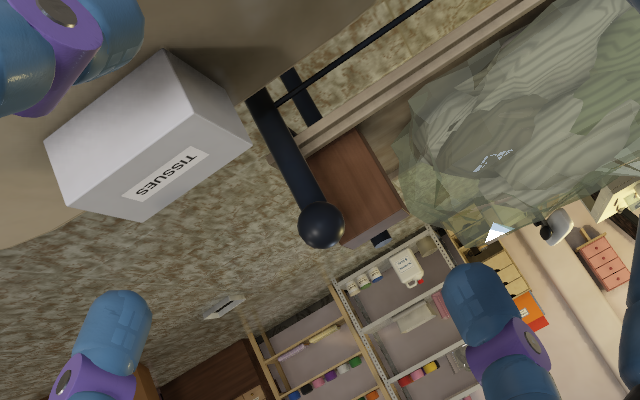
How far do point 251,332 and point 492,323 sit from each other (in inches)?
203.23

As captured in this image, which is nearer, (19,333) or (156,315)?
(19,333)

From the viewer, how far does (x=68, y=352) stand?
335.7cm

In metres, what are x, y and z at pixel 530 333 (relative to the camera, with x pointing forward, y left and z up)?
(0.194, -0.070, -0.044)

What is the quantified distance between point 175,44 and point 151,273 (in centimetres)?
257.2

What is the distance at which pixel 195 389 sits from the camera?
17.302 ft

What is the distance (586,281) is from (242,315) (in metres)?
2.65

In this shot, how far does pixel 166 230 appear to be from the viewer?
8.390 feet

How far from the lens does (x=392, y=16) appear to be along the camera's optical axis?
1939mm

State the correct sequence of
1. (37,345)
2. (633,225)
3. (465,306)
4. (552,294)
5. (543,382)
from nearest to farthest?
(543,382) → (465,306) → (37,345) → (633,225) → (552,294)

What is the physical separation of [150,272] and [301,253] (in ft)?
3.81

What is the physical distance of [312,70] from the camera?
6.552ft

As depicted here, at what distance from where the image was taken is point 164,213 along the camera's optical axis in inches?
94.79

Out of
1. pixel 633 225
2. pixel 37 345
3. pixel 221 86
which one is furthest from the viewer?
pixel 633 225

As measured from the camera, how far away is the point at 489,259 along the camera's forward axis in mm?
4479

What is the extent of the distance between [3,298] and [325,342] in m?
3.27

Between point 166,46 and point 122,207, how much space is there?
0.499 feet

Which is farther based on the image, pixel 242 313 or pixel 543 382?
pixel 242 313

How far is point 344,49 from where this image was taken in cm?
197.7

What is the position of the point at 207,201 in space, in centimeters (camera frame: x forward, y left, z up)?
(249.7, 48.0, -0.6)

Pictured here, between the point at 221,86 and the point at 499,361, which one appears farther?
the point at 221,86

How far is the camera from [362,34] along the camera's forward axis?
194.9 centimetres

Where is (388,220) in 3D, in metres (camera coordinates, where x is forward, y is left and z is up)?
(0.726, -0.085, -0.025)
